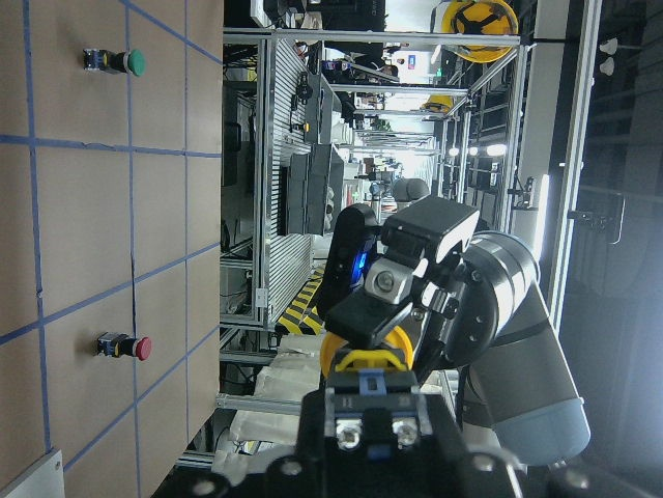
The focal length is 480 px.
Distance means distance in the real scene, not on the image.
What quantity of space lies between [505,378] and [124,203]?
70.0cm

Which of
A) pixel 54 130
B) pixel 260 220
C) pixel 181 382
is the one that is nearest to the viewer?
pixel 54 130

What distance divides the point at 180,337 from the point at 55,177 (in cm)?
55.8

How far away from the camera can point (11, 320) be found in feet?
1.96

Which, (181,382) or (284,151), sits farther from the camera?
(284,151)

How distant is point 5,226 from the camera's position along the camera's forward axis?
578 mm

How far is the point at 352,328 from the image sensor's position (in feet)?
0.64

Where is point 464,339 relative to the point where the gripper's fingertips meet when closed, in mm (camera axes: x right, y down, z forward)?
(63, -6, 119)

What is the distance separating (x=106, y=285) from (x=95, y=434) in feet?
0.82

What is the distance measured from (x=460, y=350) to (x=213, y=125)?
1100 millimetres

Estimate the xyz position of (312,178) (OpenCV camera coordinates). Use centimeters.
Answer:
(-9.9, -32.4, 216.4)

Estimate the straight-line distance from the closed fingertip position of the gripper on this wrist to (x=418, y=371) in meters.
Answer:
0.08

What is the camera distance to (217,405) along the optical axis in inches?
56.20

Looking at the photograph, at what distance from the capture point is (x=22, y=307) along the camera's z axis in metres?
0.61

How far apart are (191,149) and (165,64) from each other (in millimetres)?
208

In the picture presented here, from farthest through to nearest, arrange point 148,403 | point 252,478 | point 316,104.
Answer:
point 316,104 > point 148,403 > point 252,478

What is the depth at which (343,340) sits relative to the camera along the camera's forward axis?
0.20 metres

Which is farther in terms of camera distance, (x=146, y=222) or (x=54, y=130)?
(x=146, y=222)

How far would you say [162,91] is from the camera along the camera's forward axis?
942 millimetres

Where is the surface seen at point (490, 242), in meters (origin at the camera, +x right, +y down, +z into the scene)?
(0.118, -0.007, 0.363)

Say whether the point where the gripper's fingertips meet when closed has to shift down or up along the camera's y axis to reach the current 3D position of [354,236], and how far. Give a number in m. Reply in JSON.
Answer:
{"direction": "up", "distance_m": 0.068}

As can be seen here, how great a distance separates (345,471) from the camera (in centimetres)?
11.1

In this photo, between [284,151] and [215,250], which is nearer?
[215,250]

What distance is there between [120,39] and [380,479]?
0.86 m

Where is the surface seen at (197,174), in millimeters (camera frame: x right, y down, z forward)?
(-329, -183, 1153)

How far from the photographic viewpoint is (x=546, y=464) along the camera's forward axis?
0.38m

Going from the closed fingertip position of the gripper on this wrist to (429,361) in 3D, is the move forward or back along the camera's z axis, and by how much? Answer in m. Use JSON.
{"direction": "forward", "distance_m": 0.083}
